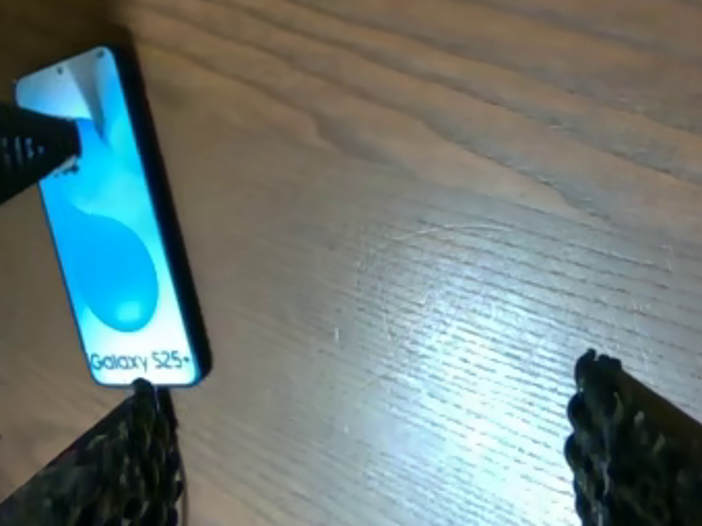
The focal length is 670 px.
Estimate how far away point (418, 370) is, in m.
0.254
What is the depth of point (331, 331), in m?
0.270
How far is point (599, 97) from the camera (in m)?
0.207
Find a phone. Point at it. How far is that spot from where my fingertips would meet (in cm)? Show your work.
Where the fingertips would meet: pixel (347, 438), depth: about 9.5 cm
Phone: pixel (110, 209), depth: about 30.3 cm
Ahead = object depth - fingertip depth = 30.3 - 9.5 = 20.8 cm
Right of the fingertips: about -10.8 cm
Down from the fingertips: about -2.7 cm
Straight-line distance = sqrt(ahead^2 + right^2 + down^2) = sqrt(20.8^2 + (-10.8)^2 + (-2.7)^2) = 23.6 cm
